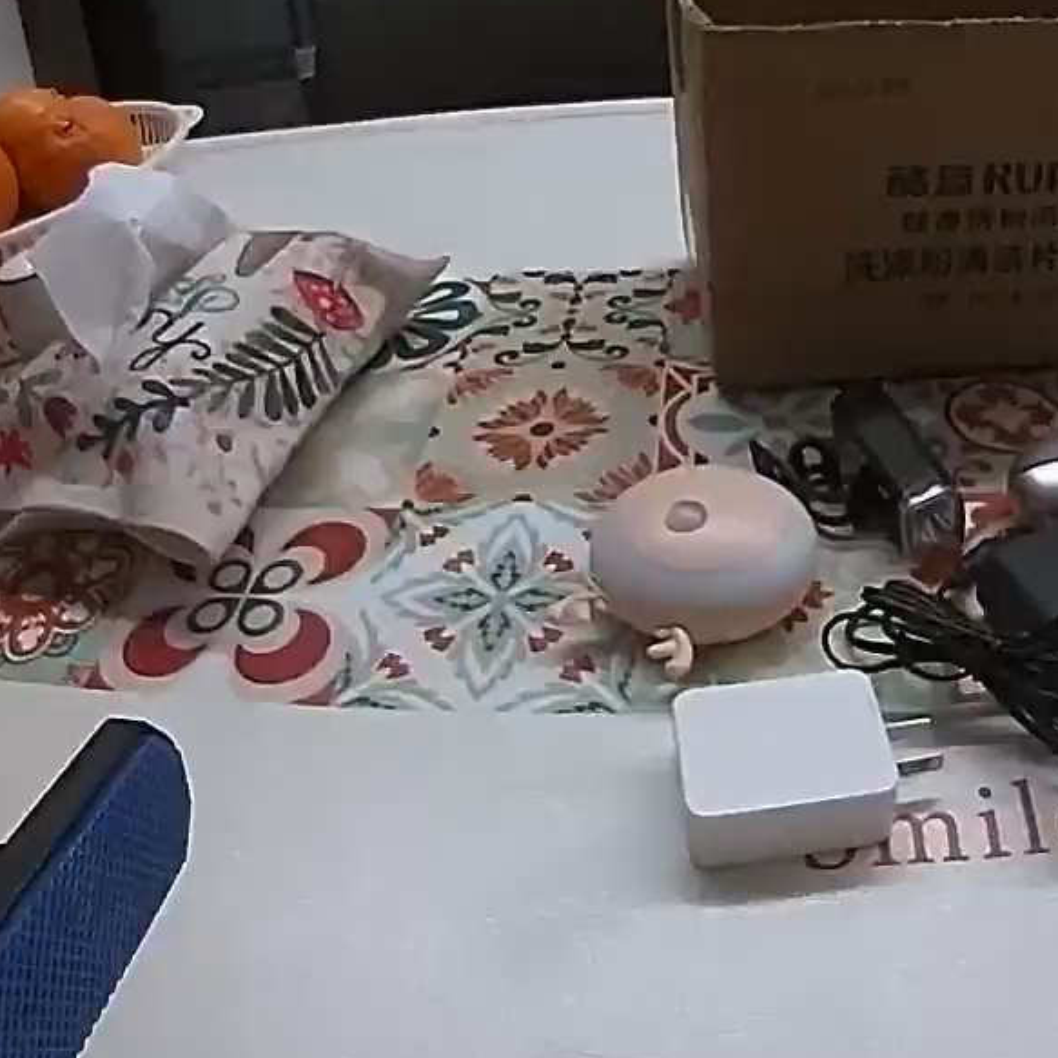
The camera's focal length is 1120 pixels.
Compare the white power adapter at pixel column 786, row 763 and the cardboard box at pixel column 937, row 164. Which is longer in real life? Answer: the cardboard box
is the cardboard box at pixel column 937, row 164 down or up from the white power adapter in the photo? one word answer Answer: up
The cardboard box at pixel column 937, row 164 is the goal; which way does the white power adapter move relative to the camera: farther or closer? Answer: farther
